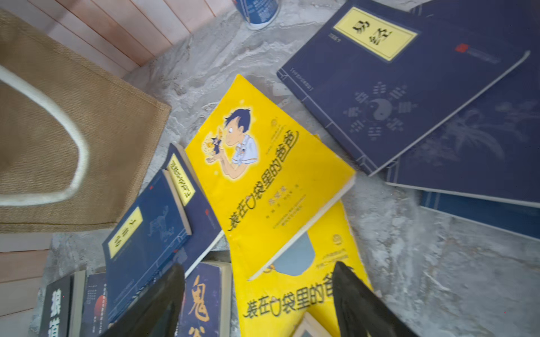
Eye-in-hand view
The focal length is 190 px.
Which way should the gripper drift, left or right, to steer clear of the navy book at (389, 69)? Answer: Left.
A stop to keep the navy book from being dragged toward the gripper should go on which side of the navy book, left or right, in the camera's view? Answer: Left.
